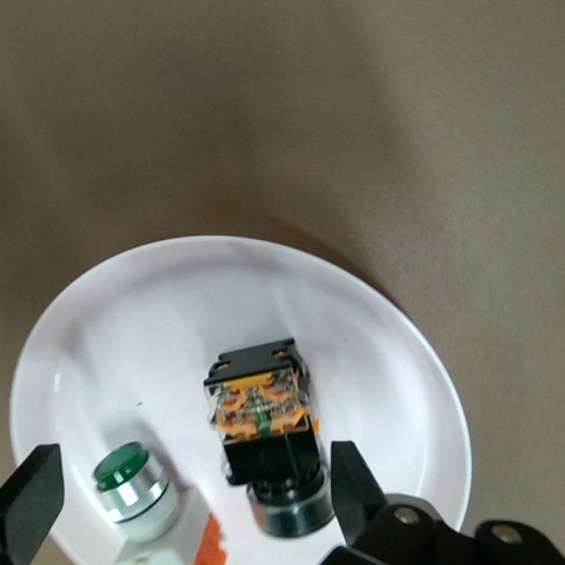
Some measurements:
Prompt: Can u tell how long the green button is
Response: Estimated 0.021 meters.

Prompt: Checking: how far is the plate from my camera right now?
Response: Approximately 0.187 meters.

